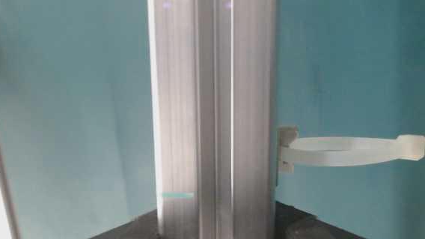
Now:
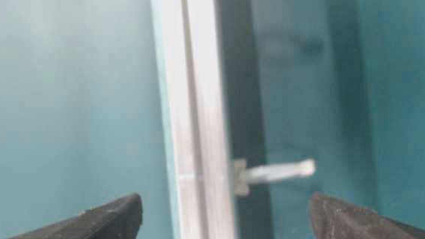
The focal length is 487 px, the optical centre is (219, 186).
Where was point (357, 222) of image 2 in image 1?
on the gripper
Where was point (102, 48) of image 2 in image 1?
out of view
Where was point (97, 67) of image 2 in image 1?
out of view
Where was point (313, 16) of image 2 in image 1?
out of view
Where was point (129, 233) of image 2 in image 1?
on the gripper
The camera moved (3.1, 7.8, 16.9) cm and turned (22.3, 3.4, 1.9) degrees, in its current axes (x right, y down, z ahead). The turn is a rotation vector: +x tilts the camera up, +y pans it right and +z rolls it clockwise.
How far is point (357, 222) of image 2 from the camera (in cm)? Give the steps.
Same point in image 1: it moves with the camera, so can't triangulate
Depth by eye ≈ 11.7 cm
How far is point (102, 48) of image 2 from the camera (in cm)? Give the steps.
Same point in image 1: out of view, so can't triangulate
Depth by eye ≈ 31.6 cm
